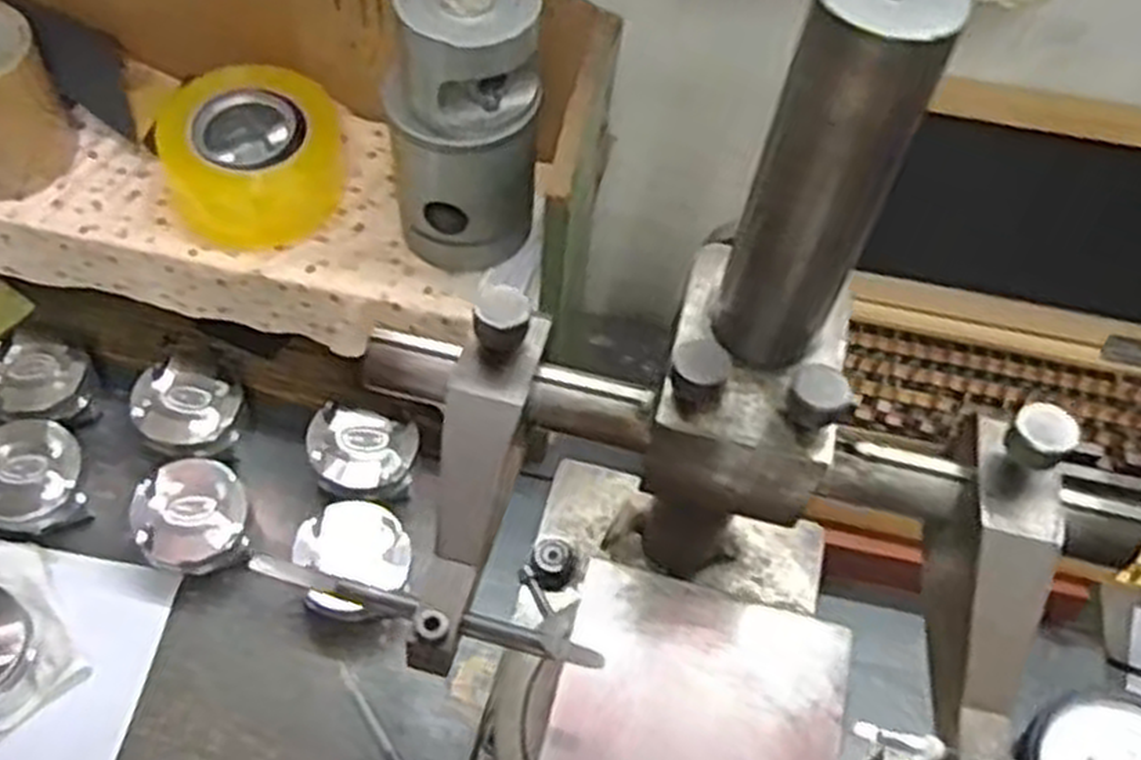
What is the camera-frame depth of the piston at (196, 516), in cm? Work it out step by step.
Opposite edges: (128, 516), (250, 516)
Real size parallel to the image plane ≈ 8.6 cm
Size in the image = 250 - 128 = 122 px
Focal length ≈ 1030 px
Distance from the camera = focal length × real size / size in the image = 1030 × 8.6 / 122 = 72.6 cm
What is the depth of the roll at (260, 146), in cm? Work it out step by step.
Opposite edges: (156, 155), (346, 156)
Real size parallel to the image plane ≈ 12.6 cm
Size in the image = √((346 - 156)² + (156 - 155)²) = 190 px
Distance from the camera = focal length × real size / size in the image = 1030 × 12.6 / 190 = 68.3 cm
